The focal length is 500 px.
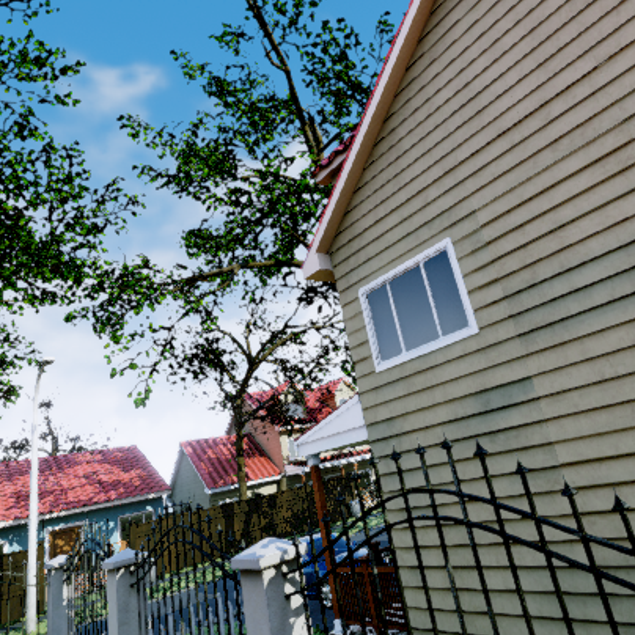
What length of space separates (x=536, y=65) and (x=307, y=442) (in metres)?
7.04

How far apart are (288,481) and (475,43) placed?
3197cm

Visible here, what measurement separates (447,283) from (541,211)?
1.65 metres

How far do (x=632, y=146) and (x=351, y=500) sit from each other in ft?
99.6

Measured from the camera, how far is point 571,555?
554 cm

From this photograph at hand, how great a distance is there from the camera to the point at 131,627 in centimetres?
630

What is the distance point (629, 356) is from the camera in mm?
5049

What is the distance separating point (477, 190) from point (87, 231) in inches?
446

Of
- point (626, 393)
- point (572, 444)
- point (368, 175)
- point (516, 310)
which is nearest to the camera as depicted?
point (626, 393)

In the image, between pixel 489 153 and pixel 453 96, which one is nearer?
pixel 489 153

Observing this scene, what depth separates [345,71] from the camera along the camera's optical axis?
64.0 feet

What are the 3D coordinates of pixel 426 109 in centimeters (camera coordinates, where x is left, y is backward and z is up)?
(-165, -722, 315)

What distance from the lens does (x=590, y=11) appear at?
5314 mm

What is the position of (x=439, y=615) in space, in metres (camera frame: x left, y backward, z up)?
(-1.63, -6.94, -3.88)

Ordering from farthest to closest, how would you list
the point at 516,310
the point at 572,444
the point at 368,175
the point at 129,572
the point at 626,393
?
1. the point at 368,175
2. the point at 129,572
3. the point at 516,310
4. the point at 572,444
5. the point at 626,393

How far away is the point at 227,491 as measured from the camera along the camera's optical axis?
108ft

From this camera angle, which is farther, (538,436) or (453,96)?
(453,96)

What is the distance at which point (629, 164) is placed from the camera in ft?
16.4

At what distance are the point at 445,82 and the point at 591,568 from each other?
6580mm

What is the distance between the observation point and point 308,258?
9.00 m

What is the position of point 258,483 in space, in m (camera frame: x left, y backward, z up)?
(3.78, -34.47, -10.69)

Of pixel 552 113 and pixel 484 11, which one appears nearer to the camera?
pixel 552 113

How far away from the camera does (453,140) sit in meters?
6.82
